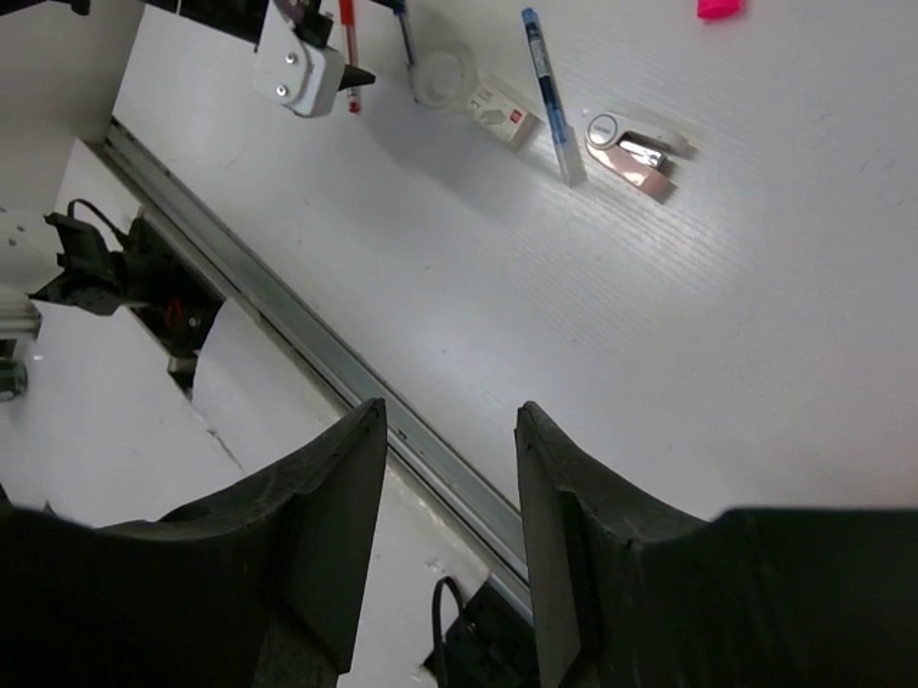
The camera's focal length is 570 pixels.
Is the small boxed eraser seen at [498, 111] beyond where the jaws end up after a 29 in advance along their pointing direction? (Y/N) N
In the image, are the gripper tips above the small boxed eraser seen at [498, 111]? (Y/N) N
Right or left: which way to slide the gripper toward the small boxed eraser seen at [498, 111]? right
